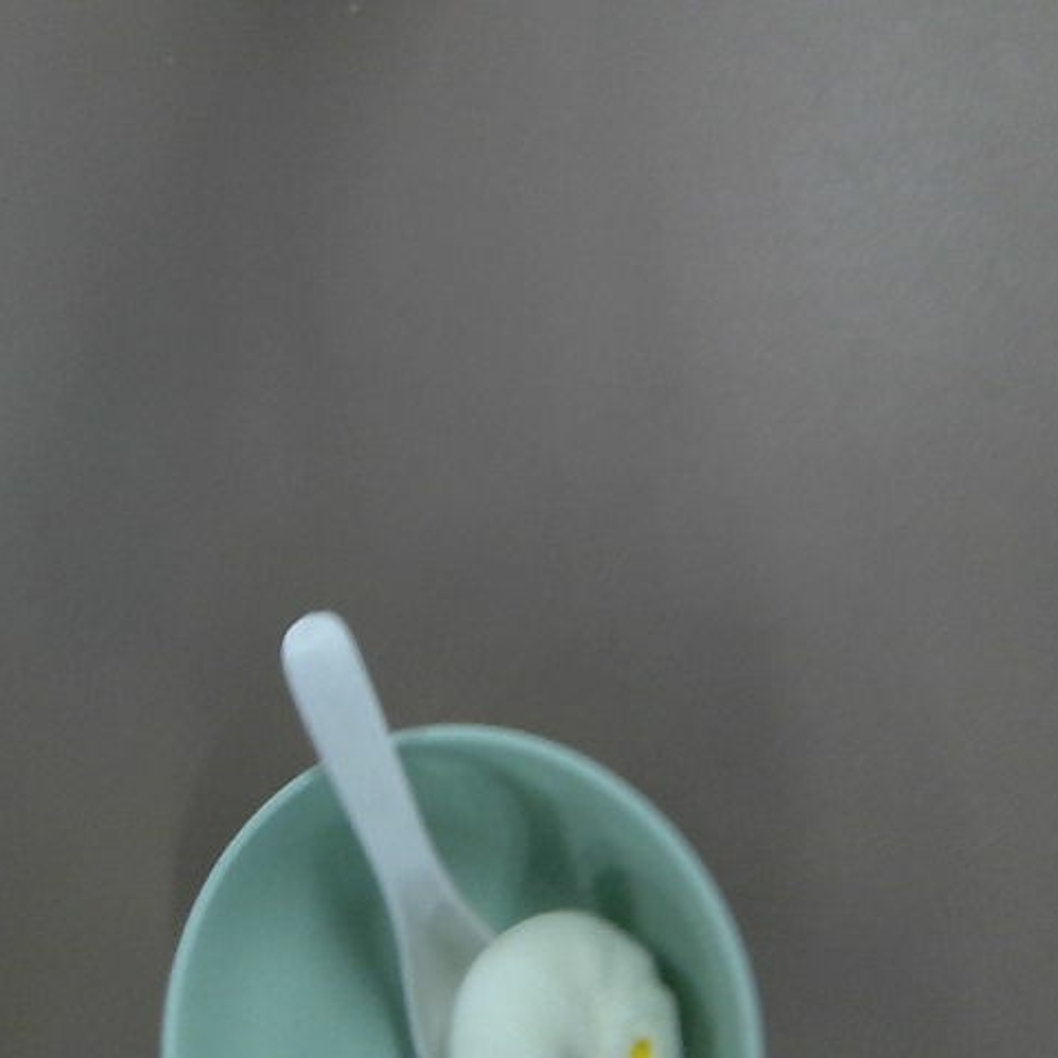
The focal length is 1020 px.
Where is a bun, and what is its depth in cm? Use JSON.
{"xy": [565, 995], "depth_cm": 22.3}
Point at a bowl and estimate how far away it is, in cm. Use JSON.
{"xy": [243, 924], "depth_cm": 24.7}
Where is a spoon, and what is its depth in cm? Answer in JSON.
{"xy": [364, 770], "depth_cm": 24.7}
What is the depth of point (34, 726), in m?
0.320
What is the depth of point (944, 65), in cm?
32.0
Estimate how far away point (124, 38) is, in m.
0.385
